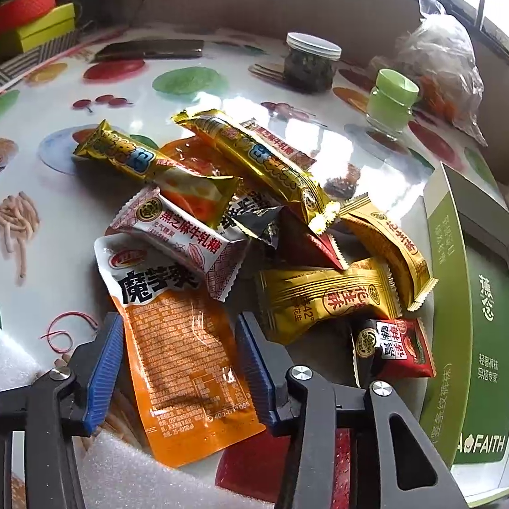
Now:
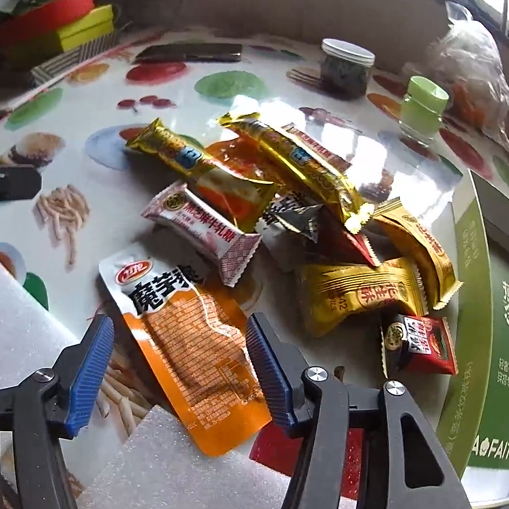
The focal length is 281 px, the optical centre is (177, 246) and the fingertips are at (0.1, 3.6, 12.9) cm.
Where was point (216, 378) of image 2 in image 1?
[187, 388]
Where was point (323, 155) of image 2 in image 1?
[285, 152]
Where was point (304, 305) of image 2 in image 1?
[265, 314]
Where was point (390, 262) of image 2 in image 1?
[359, 264]
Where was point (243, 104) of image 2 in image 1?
[204, 101]
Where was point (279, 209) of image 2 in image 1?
[237, 212]
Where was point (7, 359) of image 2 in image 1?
out of view
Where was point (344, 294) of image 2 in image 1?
[309, 302]
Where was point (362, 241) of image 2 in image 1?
[328, 242]
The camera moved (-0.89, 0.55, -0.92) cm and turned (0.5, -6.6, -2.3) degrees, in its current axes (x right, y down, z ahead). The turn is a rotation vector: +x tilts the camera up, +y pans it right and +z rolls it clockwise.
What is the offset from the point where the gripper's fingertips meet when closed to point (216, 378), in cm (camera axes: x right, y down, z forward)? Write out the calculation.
Same point in image 1: (187, 388)
Lens distortion: too large to triangulate
Estimated depth ≈ 11.6 cm
Right of the camera ≈ 1.8 cm
Down from the camera ≈ 6.0 cm
From the fingertips = (right, down, depth) - fingertips = (1.8, 6.0, 11.6) - (0.1, 3.6, 12.9) = (1.7, 2.4, -1.3) cm
If I closed now, would that point be between the fingertips? no
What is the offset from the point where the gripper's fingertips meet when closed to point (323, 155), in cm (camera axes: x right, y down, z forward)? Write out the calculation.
Same point in image 1: (285, 152)
Lens distortion: too large to triangulate
Estimated depth ≈ 17.2 cm
Right of the camera ≈ 10.3 cm
Down from the camera ≈ -6.4 cm
From the fingertips = (right, down, depth) - fingertips = (10.3, -6.4, 17.2) - (0.1, 3.6, 12.9) = (10.2, -10.0, 4.3) cm
If I closed now, would that point be between the fingertips? no
